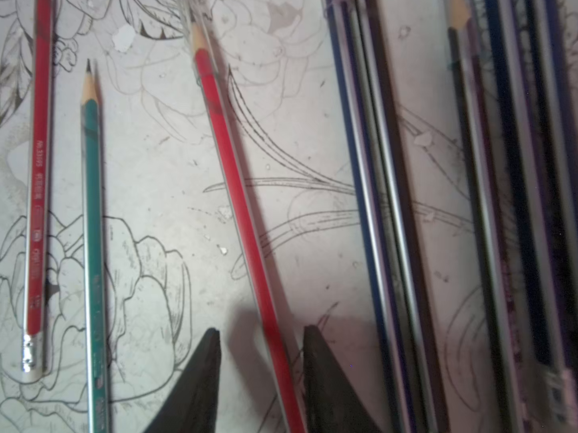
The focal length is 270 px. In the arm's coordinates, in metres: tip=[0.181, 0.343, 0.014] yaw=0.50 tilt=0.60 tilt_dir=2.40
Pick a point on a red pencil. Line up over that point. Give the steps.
Red pencil: at (33, 350)
Going straight down, the gripper lands at: (261, 344)
Error right in the picture ≈ -0.102 m
Error up in the picture ≈ -0.013 m
Picture right, in the arm's axes = (cos(yaw), sin(yaw)) = (cos(0.50), sin(0.50)) = (0.878, 0.479)
Picture up, in the arm's axes = (-sin(yaw), cos(yaw)) = (-0.479, 0.878)
Move = error right · picture right + error up · picture up = -0.102 · (0.878, 0.479) + (-0.013) · (-0.479, 0.878) = (-0.083, -0.060) m
Target = tip + move = (0.181, 0.343) + (-0.083, -0.060) = (0.098, 0.283) m
Distance to move = √((-0.083)² + (-0.060)²) = 0.102 m
Lined up before moving (within 0.02 m)? 0.102 ≥ 0.02, so no
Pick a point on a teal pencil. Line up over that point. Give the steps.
Teal pencil: at (89, 106)
Going straight down, the gripper lands at: (261, 344)
Error right in the picture ≈ -0.076 m
Error up in the picture ≈ 0.086 m
Picture right, in the arm's axes = (cos(yaw), sin(yaw)) = (cos(0.50), sin(0.50)) = (0.878, 0.479)
Picture up, in the arm's axes = (-sin(yaw), cos(yaw)) = (-0.479, 0.878)
Move = error right · picture right + error up · picture up = -0.076 · (0.878, 0.479) + 0.086 · (-0.479, 0.878) = (-0.108, 0.039) m
Target = tip + move = (0.181, 0.343) + (-0.108, 0.039) = (0.073, 0.382) m
Distance to move = √((-0.108)² + 0.039²) = 0.115 m
Lined up before moving (within 0.02 m)? 0.115 ≥ 0.02, so no
